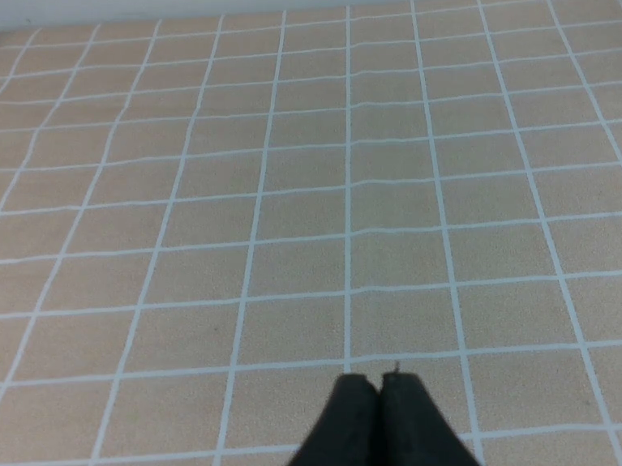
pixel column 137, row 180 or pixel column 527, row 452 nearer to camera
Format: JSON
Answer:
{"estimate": "pixel column 527, row 452"}
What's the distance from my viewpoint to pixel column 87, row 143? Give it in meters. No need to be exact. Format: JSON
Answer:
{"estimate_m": 0.43}
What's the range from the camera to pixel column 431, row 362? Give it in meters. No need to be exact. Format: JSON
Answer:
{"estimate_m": 0.29}
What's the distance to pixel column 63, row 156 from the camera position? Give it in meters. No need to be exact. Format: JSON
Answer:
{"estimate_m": 0.43}
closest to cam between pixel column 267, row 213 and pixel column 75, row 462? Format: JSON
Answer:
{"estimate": "pixel column 75, row 462"}
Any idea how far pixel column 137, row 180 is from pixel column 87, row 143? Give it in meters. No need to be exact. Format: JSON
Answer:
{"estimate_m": 0.05}
